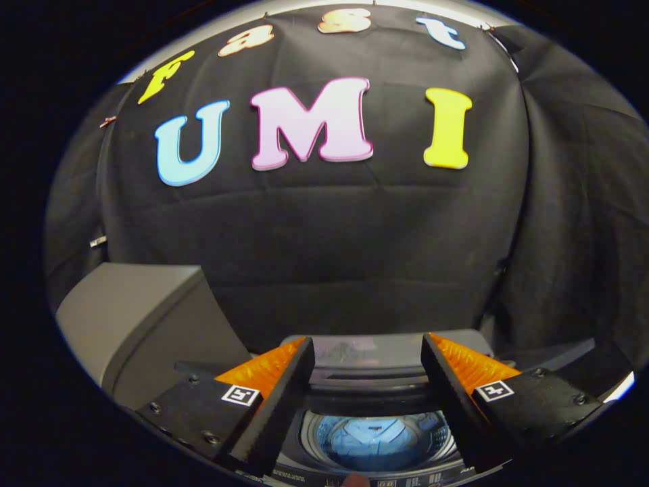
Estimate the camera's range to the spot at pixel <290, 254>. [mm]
671

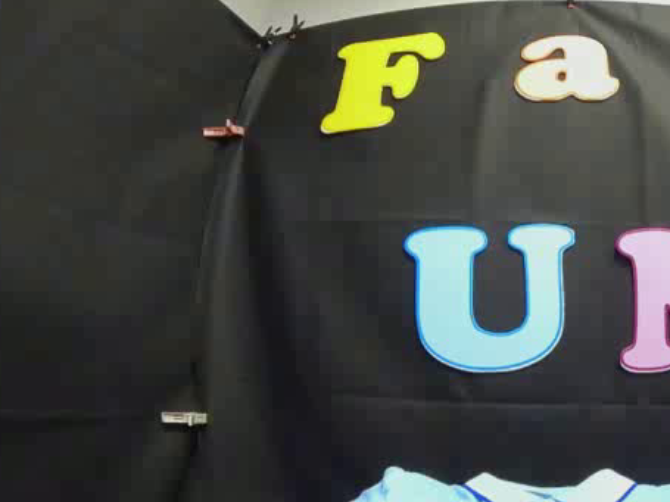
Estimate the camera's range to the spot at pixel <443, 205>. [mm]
914

